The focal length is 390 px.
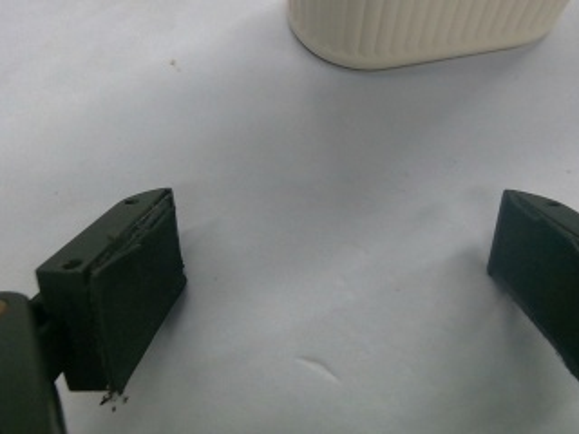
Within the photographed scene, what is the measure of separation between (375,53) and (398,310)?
0.08 meters

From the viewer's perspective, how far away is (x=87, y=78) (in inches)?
5.21

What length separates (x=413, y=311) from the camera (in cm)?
9.7

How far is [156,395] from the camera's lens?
92 mm

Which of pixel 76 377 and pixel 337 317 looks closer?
pixel 76 377

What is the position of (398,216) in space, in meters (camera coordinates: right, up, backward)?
(0.031, 0.000, -0.108)

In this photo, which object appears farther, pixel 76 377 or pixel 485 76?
pixel 485 76

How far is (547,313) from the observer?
72 millimetres

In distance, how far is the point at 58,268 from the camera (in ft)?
0.20

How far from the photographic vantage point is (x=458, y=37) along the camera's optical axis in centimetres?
12.2

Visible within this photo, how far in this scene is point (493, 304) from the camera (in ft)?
0.32

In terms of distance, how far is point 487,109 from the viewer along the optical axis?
122 millimetres

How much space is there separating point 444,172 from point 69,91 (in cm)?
12.1

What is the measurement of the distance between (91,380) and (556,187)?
0.406ft

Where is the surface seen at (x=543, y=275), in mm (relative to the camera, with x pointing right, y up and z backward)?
(49, -11, -73)

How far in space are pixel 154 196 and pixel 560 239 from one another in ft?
0.27

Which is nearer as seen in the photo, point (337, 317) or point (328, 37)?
point (337, 317)

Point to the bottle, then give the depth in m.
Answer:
(420, 29), 0.116 m
